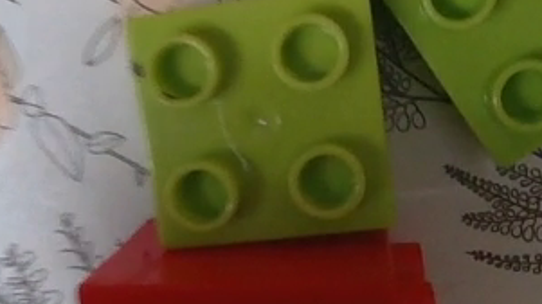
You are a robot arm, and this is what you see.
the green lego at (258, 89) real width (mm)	30
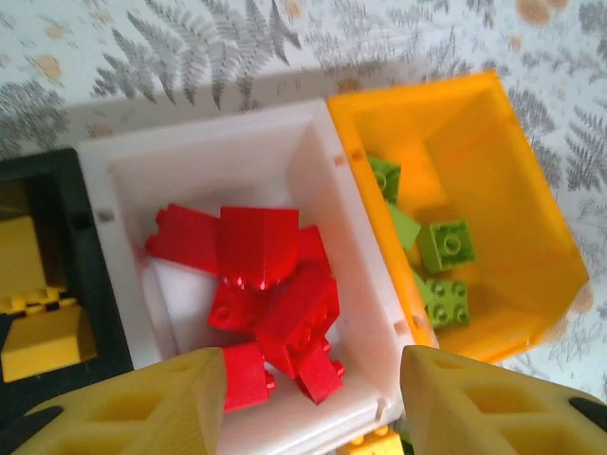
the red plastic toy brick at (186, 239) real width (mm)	33
